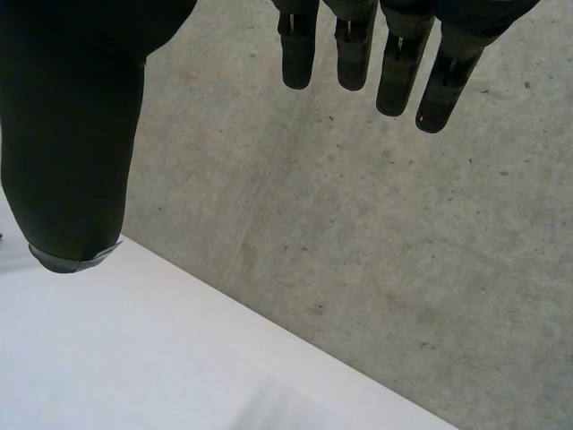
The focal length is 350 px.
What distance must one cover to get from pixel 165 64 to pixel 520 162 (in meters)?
0.74

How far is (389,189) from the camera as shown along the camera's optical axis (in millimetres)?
659

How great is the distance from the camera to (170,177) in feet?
2.63

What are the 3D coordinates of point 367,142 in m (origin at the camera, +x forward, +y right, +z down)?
(0.669, 0.160, -0.131)

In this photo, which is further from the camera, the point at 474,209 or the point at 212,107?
the point at 212,107

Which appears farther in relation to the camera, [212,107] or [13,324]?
[212,107]

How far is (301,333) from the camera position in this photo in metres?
0.72

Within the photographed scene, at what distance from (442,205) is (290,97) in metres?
0.36

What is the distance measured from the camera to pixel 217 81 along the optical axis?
757mm

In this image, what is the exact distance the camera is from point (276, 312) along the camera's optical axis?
2.405 ft

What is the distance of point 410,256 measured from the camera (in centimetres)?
65.2

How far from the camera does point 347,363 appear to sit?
69.0 centimetres

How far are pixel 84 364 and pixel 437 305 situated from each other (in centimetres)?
56.6

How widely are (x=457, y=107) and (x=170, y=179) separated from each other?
0.60 m

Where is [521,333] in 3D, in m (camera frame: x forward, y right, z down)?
(0.601, 0.410, 0.209)

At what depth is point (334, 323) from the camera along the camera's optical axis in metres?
0.70

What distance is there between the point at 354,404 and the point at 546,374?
329 millimetres

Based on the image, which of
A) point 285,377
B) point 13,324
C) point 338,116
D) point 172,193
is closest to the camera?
point 13,324

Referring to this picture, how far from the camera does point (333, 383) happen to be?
613mm

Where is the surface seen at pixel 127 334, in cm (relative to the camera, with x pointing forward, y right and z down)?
(50.6, -22.5, 17.7)

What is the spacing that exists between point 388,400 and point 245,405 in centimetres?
29.2

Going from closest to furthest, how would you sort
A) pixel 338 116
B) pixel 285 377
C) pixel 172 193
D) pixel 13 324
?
pixel 13 324 → pixel 285 377 → pixel 338 116 → pixel 172 193
